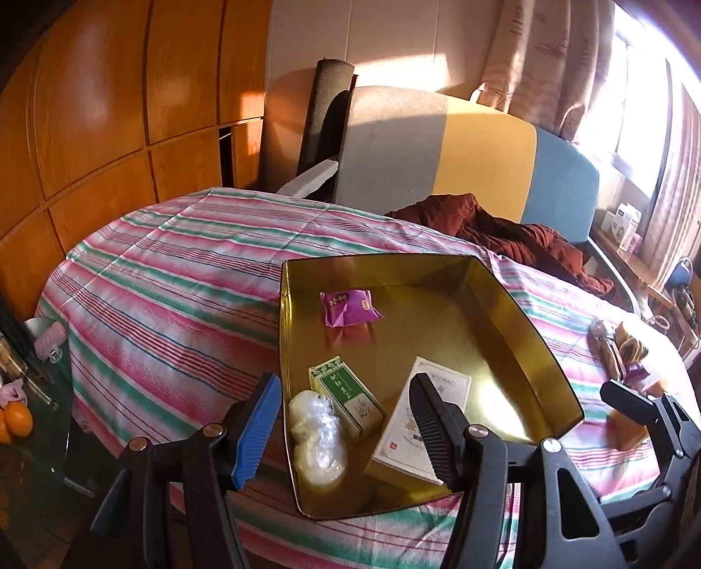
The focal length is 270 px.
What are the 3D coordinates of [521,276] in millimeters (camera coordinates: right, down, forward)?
(340, -57, 436)

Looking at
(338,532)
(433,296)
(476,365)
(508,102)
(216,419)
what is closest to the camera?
(338,532)

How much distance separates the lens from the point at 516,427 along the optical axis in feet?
0.730

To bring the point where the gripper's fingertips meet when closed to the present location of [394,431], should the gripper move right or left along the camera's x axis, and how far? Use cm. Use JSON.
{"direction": "right", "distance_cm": 3.4}

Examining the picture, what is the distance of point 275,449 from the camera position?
20.3cm

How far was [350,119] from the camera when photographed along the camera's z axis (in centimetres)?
87.0

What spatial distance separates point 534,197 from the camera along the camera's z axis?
31.44 inches

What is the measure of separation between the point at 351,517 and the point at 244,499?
98 mm

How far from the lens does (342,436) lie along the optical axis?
0.620 ft

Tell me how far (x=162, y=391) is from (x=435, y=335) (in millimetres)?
316

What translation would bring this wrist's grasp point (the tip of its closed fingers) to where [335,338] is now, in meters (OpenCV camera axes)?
(-0.010, 0.002, 0.170)

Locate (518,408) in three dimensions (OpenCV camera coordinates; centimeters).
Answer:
(19.4, 11.5, 23.9)

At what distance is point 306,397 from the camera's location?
0.647 feet

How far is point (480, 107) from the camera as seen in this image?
2.364 feet

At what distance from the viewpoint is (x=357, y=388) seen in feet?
0.709

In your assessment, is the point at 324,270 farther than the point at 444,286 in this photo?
No

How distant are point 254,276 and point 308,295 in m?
0.092

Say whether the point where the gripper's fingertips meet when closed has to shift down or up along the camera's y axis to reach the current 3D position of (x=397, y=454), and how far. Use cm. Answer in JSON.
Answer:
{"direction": "down", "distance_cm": 6.2}

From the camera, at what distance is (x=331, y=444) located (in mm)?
177

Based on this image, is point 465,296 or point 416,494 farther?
point 465,296

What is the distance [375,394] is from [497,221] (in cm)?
59.2

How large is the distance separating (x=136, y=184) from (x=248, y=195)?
41.2cm

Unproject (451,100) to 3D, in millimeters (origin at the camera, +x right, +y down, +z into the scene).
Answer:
(405, -778, 742)

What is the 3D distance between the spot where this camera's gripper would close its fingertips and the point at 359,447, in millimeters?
113

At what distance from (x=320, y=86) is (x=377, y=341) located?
3.725 ft

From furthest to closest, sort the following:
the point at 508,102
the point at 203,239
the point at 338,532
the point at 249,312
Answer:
the point at 508,102, the point at 203,239, the point at 249,312, the point at 338,532

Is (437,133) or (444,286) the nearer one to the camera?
(444,286)
